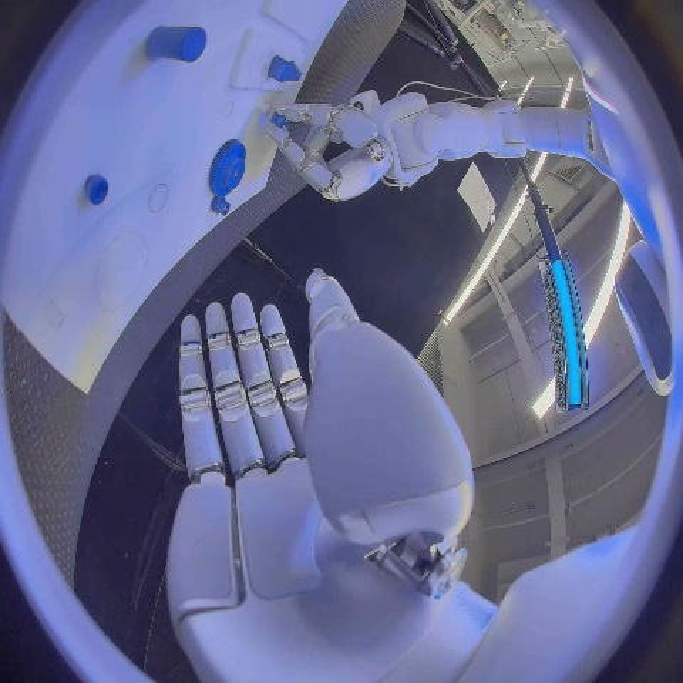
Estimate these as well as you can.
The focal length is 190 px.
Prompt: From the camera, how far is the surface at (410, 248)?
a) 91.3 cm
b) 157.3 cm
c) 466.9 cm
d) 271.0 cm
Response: a) 91.3 cm

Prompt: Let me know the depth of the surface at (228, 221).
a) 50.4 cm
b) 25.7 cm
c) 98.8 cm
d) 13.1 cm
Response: b) 25.7 cm

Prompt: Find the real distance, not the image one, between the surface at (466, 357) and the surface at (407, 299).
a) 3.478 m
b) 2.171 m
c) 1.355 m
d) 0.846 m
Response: b) 2.171 m

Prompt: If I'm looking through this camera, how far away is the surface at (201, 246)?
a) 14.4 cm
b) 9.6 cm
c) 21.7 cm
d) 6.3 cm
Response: c) 21.7 cm

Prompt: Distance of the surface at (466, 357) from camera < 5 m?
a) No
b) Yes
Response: b) Yes

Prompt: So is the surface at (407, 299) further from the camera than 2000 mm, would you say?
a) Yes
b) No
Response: b) No

